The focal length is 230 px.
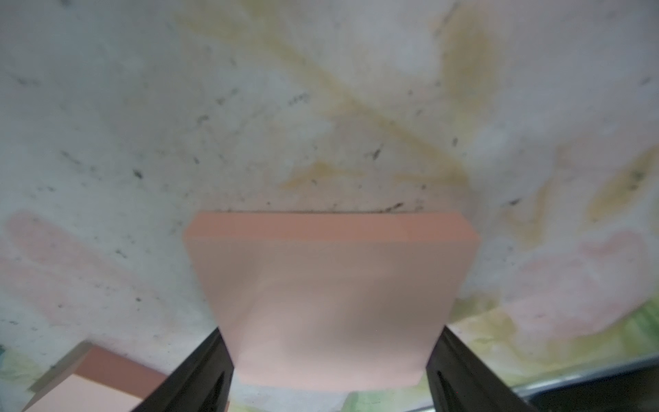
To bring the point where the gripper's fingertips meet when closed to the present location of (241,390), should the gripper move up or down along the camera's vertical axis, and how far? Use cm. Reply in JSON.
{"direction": "down", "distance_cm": 4.6}

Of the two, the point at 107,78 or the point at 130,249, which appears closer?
the point at 107,78

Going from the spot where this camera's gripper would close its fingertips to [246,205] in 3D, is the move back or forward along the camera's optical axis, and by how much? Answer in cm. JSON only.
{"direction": "back", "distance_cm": 2.9}

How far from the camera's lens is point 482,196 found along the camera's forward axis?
6.5cm

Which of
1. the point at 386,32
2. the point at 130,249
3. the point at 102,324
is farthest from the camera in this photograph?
the point at 102,324

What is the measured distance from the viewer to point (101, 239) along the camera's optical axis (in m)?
0.073

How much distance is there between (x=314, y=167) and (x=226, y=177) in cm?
2.4

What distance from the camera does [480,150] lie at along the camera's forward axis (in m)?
0.058

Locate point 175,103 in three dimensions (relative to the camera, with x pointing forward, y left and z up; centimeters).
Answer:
(5.3, 3.4, 2.1)

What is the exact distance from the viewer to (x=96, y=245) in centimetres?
7.4

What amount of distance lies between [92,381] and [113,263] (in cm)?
6.2

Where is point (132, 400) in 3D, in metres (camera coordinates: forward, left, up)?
(0.108, 0.090, -0.086)

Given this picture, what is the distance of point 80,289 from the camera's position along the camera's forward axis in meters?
0.085

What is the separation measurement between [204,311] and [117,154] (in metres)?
0.061

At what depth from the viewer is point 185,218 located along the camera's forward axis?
2.70 inches

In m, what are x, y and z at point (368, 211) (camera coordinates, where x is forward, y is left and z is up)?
(0.067, -0.013, -0.003)

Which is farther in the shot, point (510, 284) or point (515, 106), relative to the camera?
point (510, 284)

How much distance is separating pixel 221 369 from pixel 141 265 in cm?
4.8

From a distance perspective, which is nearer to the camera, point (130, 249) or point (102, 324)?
point (130, 249)

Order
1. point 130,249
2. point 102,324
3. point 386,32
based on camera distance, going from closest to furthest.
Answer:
point 386,32
point 130,249
point 102,324

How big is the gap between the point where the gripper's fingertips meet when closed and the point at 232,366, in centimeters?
4.2

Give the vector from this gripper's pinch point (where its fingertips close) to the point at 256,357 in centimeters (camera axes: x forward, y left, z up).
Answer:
(-0.6, 2.7, -0.5)

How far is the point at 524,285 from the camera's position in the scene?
0.084 meters

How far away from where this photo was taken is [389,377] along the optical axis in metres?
0.096

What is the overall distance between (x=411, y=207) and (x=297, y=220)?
1.30 inches

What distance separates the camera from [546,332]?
0.099 meters
